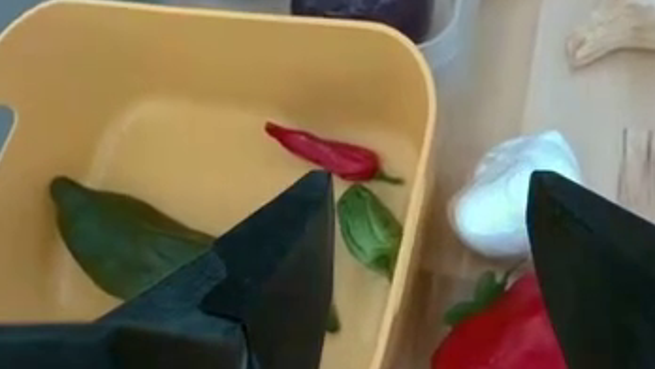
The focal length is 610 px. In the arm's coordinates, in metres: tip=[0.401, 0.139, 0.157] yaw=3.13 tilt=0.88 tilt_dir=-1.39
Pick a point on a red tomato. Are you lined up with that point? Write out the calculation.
Red tomato: at (511, 362)
Going straight down, the gripper lands at: (484, 309)
Error right in the picture ≈ 0.007 m
Error up in the picture ≈ -0.017 m
Picture right, in the arm's axes = (cos(yaw), sin(yaw)) = (cos(3.13), sin(3.13)) = (-1.000, 0.012)
Picture up, in the arm's axes = (-sin(yaw), cos(yaw)) = (-0.012, -1.000)
Move = error right × picture right + error up × picture up = 0.007 × (-1.000, 0.012) + (-0.017) × (-0.012, -1.000) = (-0.007, 0.017) m
Goal = tip + move = (0.401, 0.139) + (-0.007, 0.017) = (0.394, 0.156) m
Length of the move = √((-0.007)² + 0.017²) = 0.018 m
Lined up (within 0.02 m)? 0.018 < 0.02, so yes
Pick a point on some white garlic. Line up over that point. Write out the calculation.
White garlic: at (511, 194)
Going straight down, the gripper lands at: (484, 309)
Error right in the picture ≈ 0.014 m
Error up in the picture ≈ 0.037 m
Picture right, in the arm's axes = (cos(yaw), sin(yaw)) = (cos(3.13), sin(3.13)) = (-1.000, 0.012)
Picture up, in the arm's axes = (-sin(yaw), cos(yaw)) = (-0.012, -1.000)
Move = error right × picture right + error up × picture up = 0.014 × (-1.000, 0.012) + 0.037 × (-0.012, -1.000) = (-0.014, -0.037) m
Goal = tip + move = (0.401, 0.139) + (-0.014, -0.037) = (0.387, 0.102) m
Length of the move = √((-0.014)² + (-0.037)²) = 0.040 m
Lined up before the move (within 0.02 m)? 0.040 ≥ 0.02, so no
